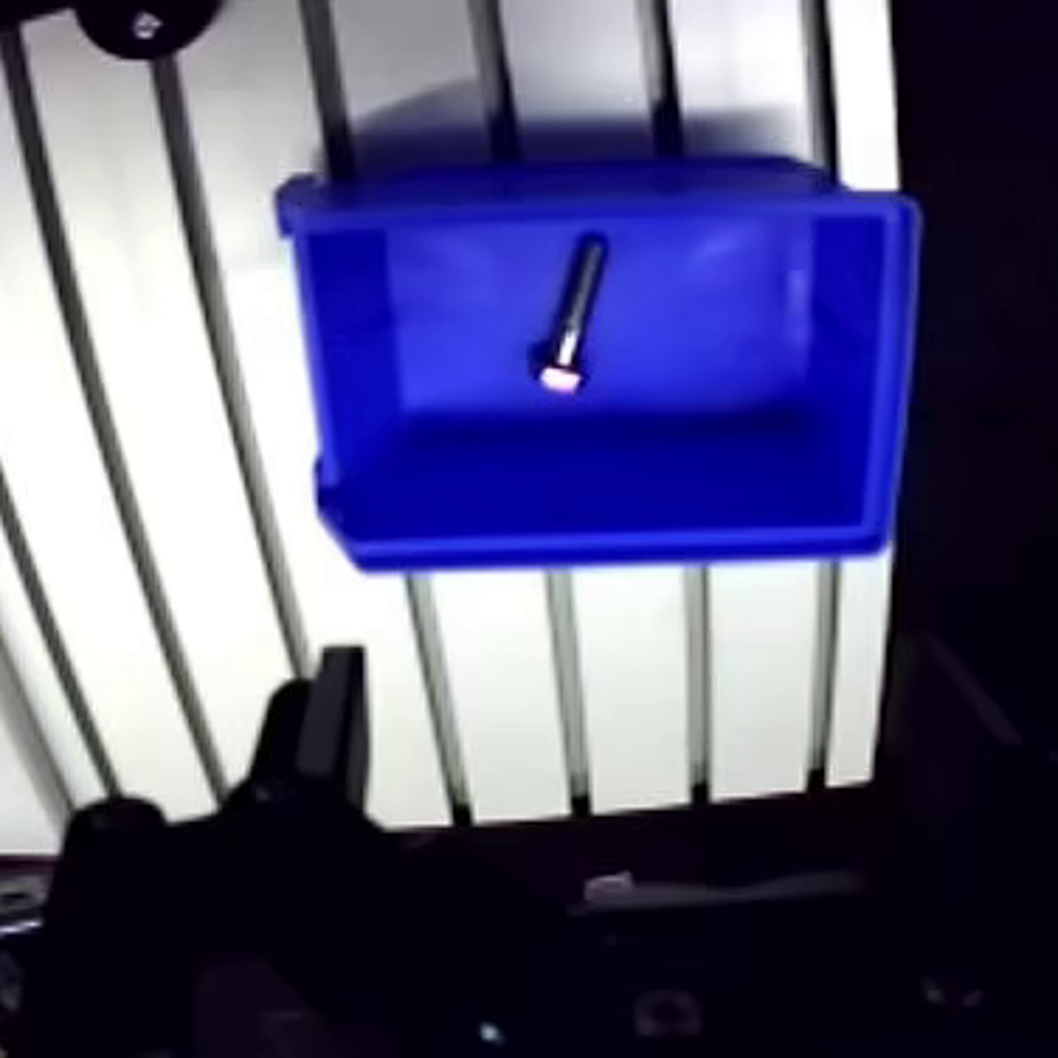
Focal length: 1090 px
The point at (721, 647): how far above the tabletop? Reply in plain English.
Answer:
It's 0.000 m up.
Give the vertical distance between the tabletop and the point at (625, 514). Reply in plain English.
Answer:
It's 0.056 m up.
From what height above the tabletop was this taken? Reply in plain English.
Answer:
The camera is at 0.333 m.
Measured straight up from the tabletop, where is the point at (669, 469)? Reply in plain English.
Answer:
Its height is 0.032 m.
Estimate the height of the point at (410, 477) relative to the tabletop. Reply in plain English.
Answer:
It's 0.030 m up.
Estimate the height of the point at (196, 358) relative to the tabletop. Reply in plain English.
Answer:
It's 0.000 m up.
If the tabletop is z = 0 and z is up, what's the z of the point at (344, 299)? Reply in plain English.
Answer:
Its height is 0.023 m.
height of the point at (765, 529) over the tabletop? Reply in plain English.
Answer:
Its height is 0.068 m.
